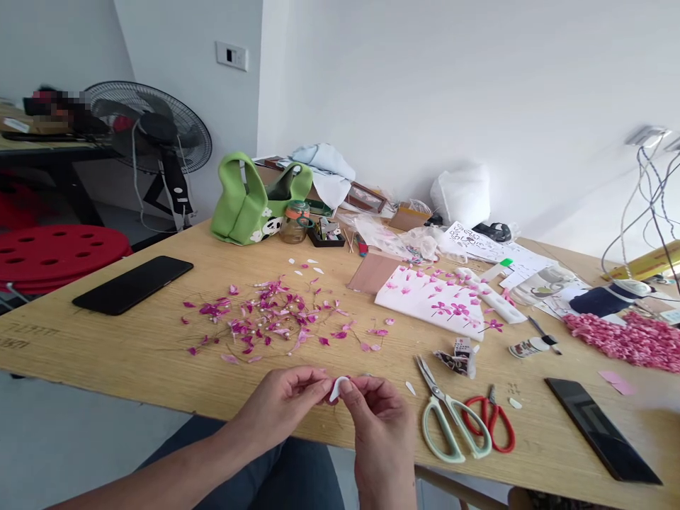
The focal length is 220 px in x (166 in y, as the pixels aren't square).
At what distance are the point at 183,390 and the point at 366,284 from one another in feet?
1.263

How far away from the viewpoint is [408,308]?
1.684ft

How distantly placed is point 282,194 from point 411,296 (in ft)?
1.645

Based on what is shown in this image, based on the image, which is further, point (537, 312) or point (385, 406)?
point (537, 312)

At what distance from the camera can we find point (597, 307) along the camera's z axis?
683 millimetres

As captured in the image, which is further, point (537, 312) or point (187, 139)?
point (187, 139)

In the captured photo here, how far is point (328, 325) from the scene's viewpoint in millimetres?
443

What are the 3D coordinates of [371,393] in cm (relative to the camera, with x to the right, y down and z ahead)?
(3.9, 22.3, 26.9)

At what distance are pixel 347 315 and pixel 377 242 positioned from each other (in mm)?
317

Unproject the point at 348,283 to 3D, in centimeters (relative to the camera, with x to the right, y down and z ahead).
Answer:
(2.2, 9.5, 55.7)

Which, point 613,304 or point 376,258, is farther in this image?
point 613,304

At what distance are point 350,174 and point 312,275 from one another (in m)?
0.554

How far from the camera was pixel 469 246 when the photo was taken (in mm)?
930

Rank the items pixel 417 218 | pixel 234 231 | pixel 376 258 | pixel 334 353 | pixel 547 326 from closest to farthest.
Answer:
pixel 334 353, pixel 376 258, pixel 234 231, pixel 547 326, pixel 417 218

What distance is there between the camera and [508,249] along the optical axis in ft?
3.374

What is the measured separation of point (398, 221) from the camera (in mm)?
926

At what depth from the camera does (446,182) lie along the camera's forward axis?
41.51 inches

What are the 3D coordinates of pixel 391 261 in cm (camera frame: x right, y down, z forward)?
(11.1, 1.8, 47.2)

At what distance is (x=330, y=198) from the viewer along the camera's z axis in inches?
29.34

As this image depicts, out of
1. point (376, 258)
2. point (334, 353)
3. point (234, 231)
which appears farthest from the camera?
point (234, 231)

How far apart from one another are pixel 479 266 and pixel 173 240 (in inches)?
39.56

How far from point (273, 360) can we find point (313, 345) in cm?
7.2

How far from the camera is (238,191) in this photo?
0.495 meters
